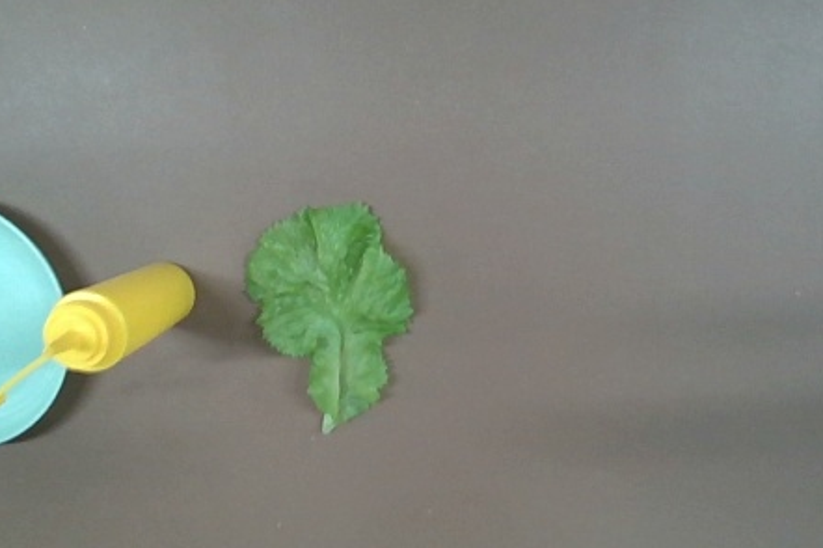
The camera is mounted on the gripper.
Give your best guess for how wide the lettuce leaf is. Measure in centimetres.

11.2 cm

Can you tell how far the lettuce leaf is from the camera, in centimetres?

52.5 cm

